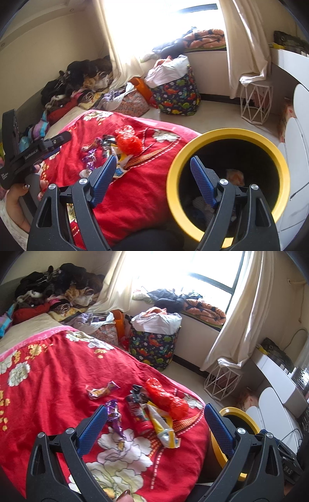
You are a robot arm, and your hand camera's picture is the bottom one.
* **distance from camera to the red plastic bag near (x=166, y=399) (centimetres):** 26.0
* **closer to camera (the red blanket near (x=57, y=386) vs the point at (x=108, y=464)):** point at (x=108, y=464)
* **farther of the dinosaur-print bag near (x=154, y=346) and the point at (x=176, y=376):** point at (x=176, y=376)
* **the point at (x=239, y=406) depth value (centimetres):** 101.9
